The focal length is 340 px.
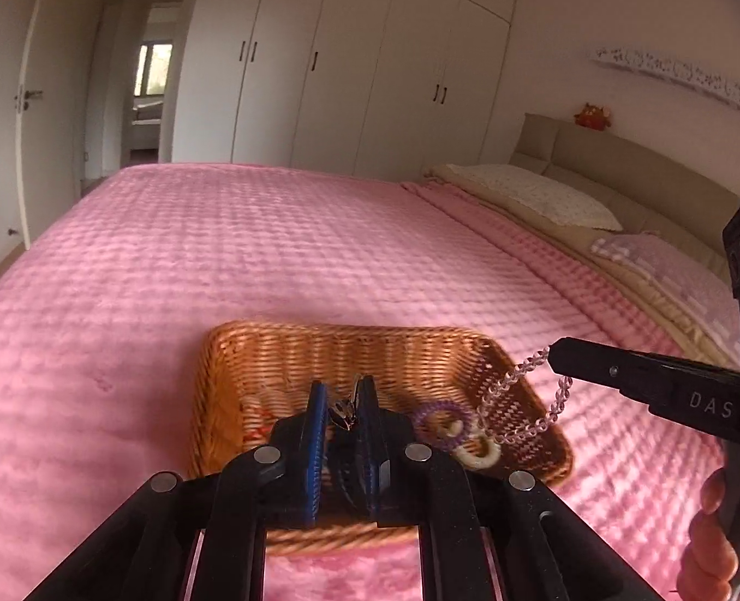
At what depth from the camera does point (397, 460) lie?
7.7 cm

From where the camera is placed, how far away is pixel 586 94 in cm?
136.7

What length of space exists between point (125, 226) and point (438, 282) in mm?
590

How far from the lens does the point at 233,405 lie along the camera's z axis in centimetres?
23.8

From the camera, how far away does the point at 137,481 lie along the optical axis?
0.562 feet

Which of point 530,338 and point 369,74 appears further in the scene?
point 369,74

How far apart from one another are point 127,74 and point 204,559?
3.993 metres

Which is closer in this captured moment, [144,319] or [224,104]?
[144,319]

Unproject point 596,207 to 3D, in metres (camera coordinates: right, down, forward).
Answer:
(0.882, -0.359, 1.050)

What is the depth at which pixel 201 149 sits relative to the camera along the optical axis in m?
1.583

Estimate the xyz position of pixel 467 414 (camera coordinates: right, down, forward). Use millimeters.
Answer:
(88, 100, 276)

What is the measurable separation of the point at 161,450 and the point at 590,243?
1.099 m

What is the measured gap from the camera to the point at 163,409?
9.12 inches

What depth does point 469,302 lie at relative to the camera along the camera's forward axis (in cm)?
55.2

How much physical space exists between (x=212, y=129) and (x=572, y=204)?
1.786 meters

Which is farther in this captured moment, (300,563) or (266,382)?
(266,382)

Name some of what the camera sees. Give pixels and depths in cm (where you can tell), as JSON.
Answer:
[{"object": "clear pink beaded bracelet", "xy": [521, 401]}, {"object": "purple coil tie", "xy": [440, 416]}, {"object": "woven wicker basket", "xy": [388, 355], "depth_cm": 32.1}, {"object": "small silver metal clip", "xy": [344, 413]}, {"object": "cream coil tie", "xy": [478, 451]}]

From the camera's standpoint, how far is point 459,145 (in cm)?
218.6
